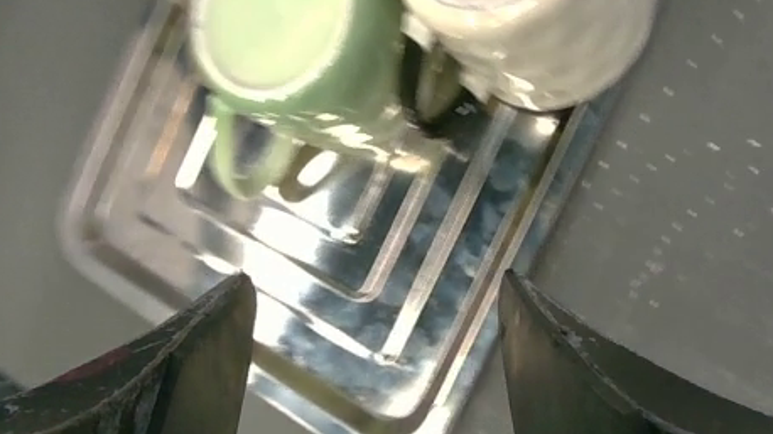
Based on this photo, does the end effector appear right of the green mug near (296, 17)?
a. Yes b. No
a. Yes
From the metal tray near (410, 431), which vertical direction in the image leads to the green mug near (296, 17)? Pick up or down.
a. down b. up
b. up
Tell me if the fingertips are on the left or right side of the metal tray near (410, 431) as seen in the image.
a. right b. left
b. left
Moving 9 in along the pointing direction, do the gripper's fingertips overshoot the green mug near (296, 17)?
a. No b. Yes
b. Yes
